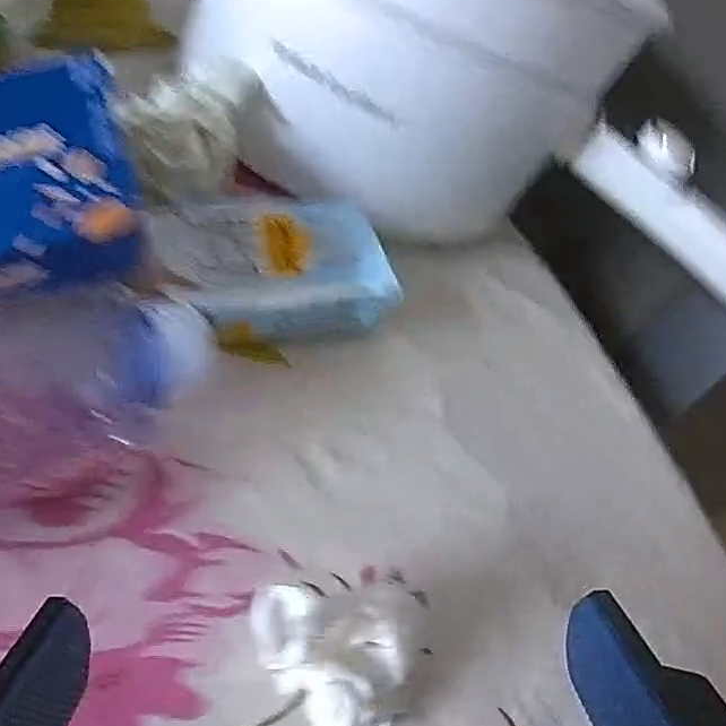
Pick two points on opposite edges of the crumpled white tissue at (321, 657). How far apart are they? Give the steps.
Actual span ≈ 4.7 cm
Edge pixels: (261, 663), (423, 649)
Apparent span = √((423 - 261)² + (663 - 649)²) = 163 px
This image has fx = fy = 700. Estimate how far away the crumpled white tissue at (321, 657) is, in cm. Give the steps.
Distance from the camera = focal length × actual span / apparent span = 700 × 4.7 / 163 = 20.2 cm
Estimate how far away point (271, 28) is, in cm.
28.2
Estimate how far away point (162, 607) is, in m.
0.205
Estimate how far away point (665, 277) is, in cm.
49.0
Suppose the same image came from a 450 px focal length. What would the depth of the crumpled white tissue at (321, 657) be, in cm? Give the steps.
Distance from the camera = focal length × actual span / apparent span = 450 × 4.7 / 163 = 13.0 cm
